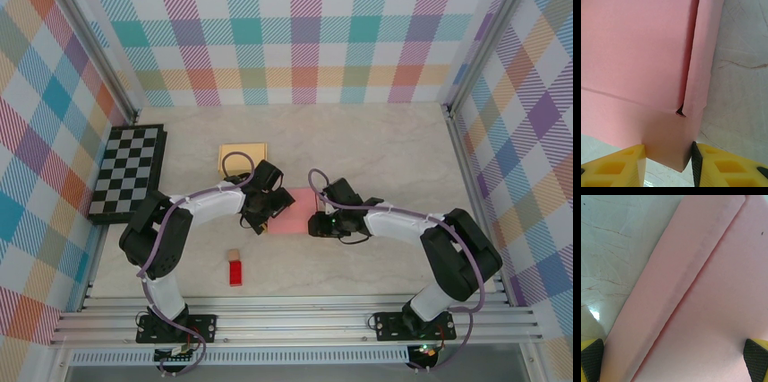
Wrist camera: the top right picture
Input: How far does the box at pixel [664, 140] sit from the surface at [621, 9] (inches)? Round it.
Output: I'd say 3 inches.
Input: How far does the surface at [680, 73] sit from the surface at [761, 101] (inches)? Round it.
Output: I'd say 2 inches.
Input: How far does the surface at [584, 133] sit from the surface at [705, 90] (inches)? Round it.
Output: I'd say 4 inches.
